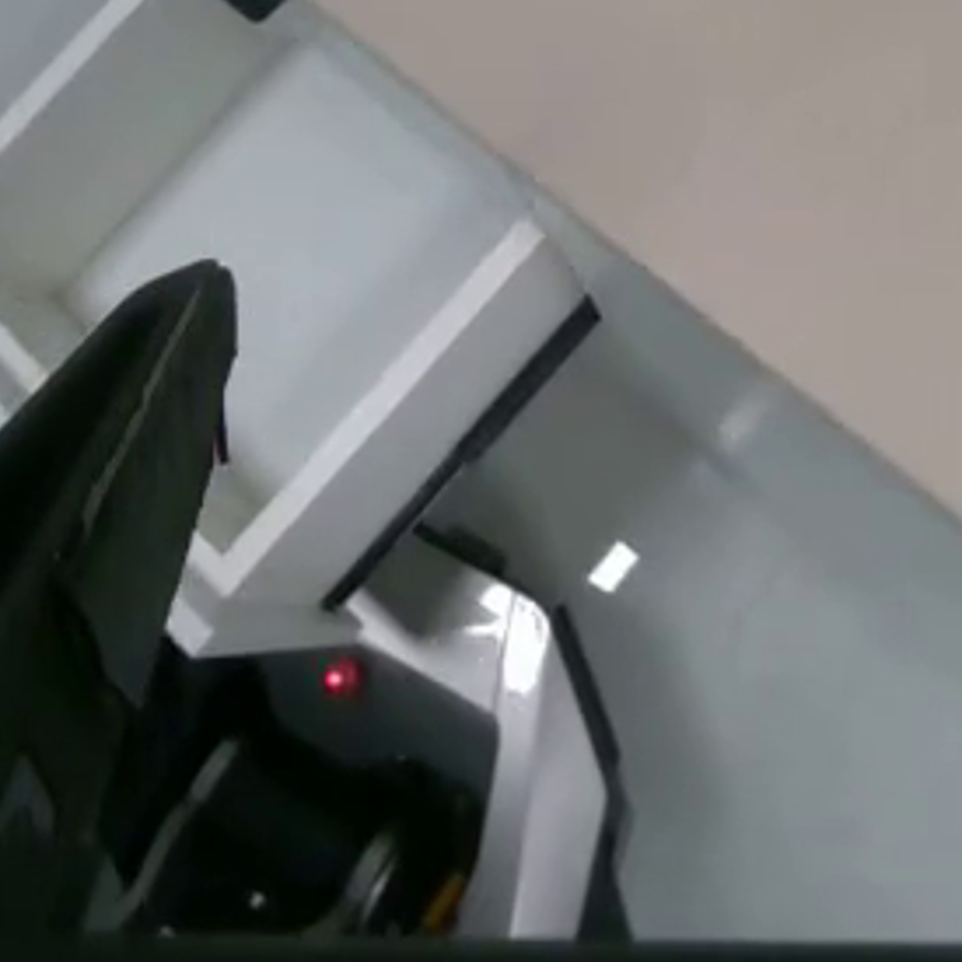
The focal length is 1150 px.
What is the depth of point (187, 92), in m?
0.81
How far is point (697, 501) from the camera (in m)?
1.12
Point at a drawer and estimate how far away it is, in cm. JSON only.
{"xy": [215, 138], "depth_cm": 85.4}
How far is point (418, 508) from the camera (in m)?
0.79
